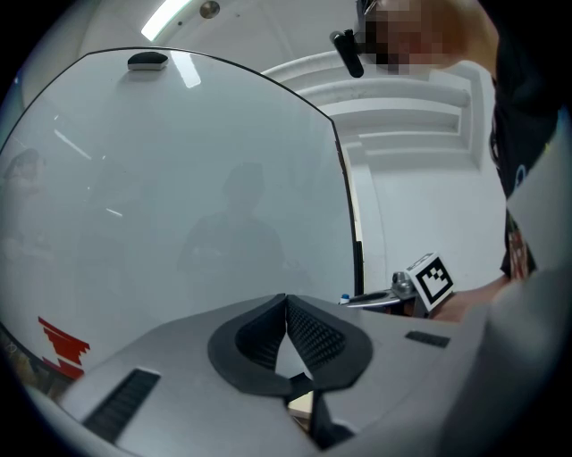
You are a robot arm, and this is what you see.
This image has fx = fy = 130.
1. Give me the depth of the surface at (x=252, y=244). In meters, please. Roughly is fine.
I'd estimate 0.21m.
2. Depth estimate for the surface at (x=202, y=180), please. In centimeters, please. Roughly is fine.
It's about 19cm away.
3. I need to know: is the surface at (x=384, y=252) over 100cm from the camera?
no
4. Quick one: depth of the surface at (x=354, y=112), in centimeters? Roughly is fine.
It's roughly 70cm from the lens.
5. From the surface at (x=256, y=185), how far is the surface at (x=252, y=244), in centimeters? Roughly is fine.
11cm
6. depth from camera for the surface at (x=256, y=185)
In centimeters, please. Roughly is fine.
Around 24cm.
